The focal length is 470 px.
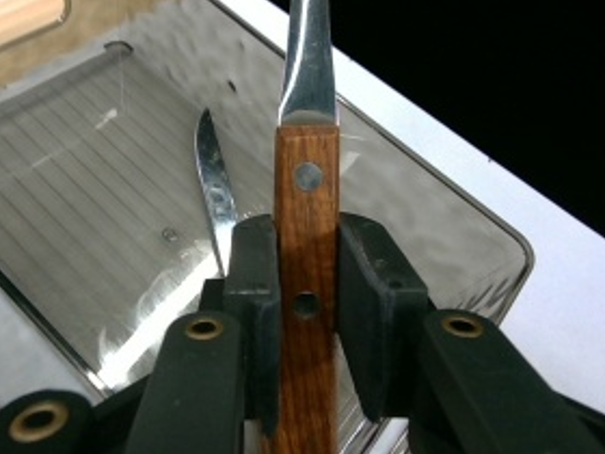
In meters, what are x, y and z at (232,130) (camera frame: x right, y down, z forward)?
(-0.042, -0.057, 0.274)

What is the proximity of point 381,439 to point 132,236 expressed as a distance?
0.153 metres

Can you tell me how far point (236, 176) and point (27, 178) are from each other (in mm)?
111

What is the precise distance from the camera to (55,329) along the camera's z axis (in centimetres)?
20.0

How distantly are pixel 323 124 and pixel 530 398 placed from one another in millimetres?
56

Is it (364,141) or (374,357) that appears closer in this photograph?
(374,357)

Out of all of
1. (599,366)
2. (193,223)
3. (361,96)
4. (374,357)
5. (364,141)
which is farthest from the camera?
(361,96)

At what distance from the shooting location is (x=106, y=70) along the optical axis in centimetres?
27.9

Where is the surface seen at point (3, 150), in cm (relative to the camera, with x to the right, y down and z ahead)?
(-15.9, -4.1, 23.5)

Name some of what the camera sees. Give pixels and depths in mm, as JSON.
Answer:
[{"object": "knife", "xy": [305, 230], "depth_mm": 91}]

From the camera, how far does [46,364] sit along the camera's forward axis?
0.192 meters

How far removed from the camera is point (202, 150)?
0.263 metres

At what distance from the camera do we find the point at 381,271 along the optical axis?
0.078 metres

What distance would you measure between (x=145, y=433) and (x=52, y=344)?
0.177 meters

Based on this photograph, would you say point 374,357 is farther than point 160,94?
No

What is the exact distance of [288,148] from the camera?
0.089 metres

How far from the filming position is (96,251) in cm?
22.3

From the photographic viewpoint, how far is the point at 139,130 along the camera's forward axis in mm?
264
